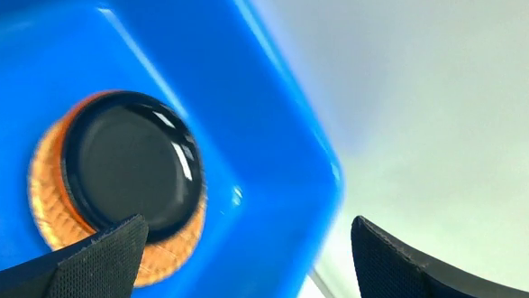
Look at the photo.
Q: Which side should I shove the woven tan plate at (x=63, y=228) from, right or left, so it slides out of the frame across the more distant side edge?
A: left
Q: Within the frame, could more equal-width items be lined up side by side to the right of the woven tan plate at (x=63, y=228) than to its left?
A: yes
